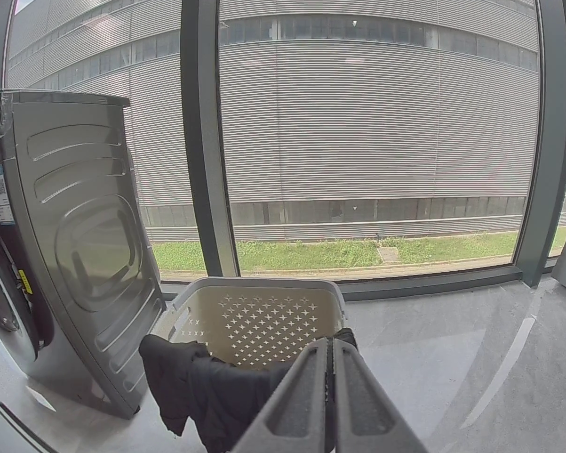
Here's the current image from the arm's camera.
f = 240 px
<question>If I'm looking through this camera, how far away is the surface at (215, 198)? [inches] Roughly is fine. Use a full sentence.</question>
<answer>The camera sees the surface at (215, 198) at a depth of 34in.</answer>
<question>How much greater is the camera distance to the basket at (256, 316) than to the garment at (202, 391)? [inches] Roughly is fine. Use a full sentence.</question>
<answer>From the viewpoint, the basket at (256, 316) is farther than the garment at (202, 391) by approximately 11in.</answer>
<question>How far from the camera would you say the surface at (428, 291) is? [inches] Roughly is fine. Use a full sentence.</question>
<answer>As far as I can tell, the surface at (428, 291) is 37in from the camera.</answer>
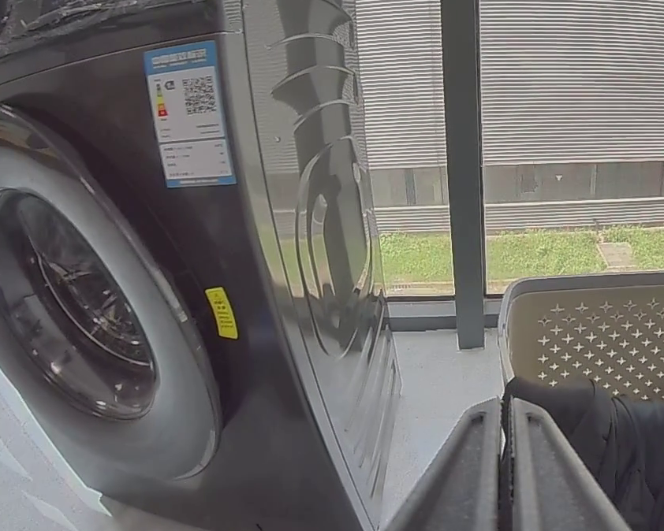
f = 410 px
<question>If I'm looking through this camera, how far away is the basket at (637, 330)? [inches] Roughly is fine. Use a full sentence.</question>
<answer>The camera sees the basket at (637, 330) at a depth of 21in.</answer>
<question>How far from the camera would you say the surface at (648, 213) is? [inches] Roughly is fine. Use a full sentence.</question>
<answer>As far as I can tell, the surface at (648, 213) is 32in from the camera.</answer>
